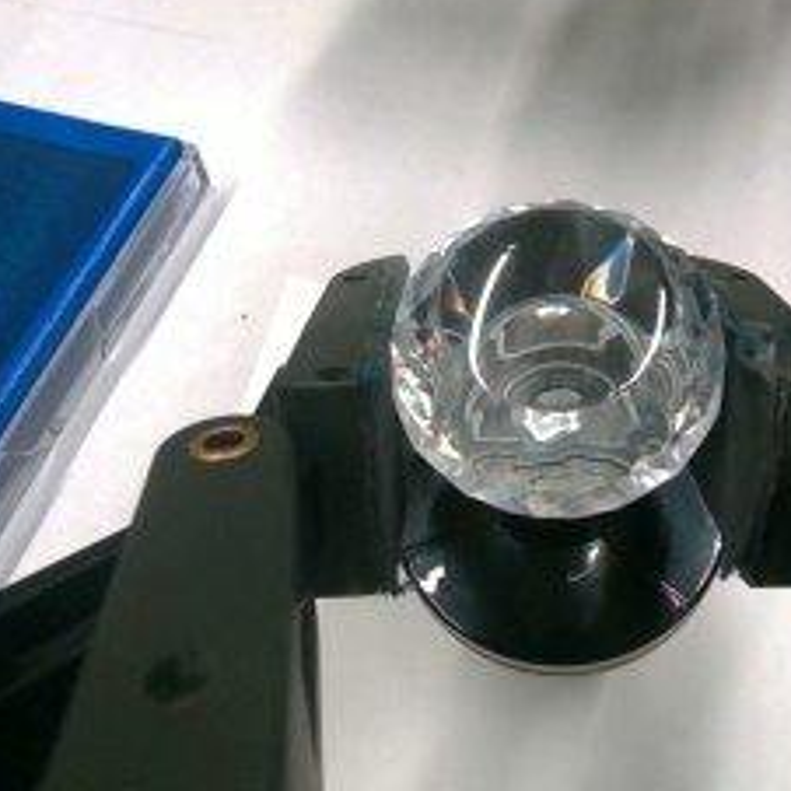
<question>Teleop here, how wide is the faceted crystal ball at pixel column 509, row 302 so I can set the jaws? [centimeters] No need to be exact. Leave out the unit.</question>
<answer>4</answer>
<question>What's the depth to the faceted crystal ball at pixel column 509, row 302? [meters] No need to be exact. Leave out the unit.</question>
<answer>0.10</answer>
